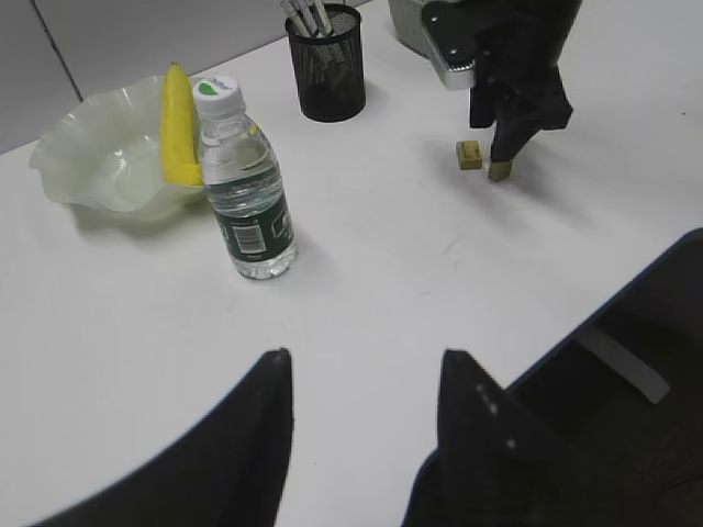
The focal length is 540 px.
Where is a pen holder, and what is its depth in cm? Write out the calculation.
Location: (327, 65)
Opposite edges: (293, 65), (361, 61)
Apparent span = sqrt((361 - 293)**2 + (65 - 61)**2) = 68 px
Actual span ~ 7.4 cm
Distance from the camera = focal length * actual span / apparent span = 540 * 7.4 / 68 = 58.8 cm
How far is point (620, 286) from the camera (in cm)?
43.1
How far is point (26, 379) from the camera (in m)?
0.418
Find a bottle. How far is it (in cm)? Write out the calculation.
Location: (243, 181)
Opposite edges: (206, 186), (278, 168)
Apparent span = sqrt((278 - 206)**2 + (186 - 168)**2) = 74 px
Actual span ~ 5.4 cm
Distance from the camera = focal length * actual span / apparent span = 540 * 5.4 / 74 = 39.4 cm
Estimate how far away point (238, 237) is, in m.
0.424
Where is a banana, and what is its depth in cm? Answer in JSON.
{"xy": [181, 169], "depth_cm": 51.3}
